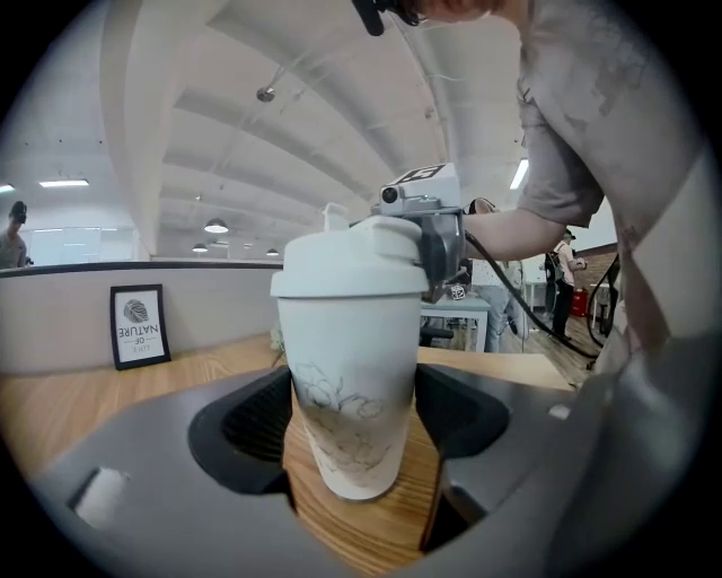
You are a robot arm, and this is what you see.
Prompt: Work out how far the bottle @ 351,384 is from the camera's viewpoint.
Response: Approx. 64 millimeters

Prompt: Now find how far the bottle @ 351,384 is from the spot at 263,325.
Response: Approx. 631 millimeters

Prompt: What is the distance between the camera and the spot at 337,436?
Response: Approx. 69 millimeters

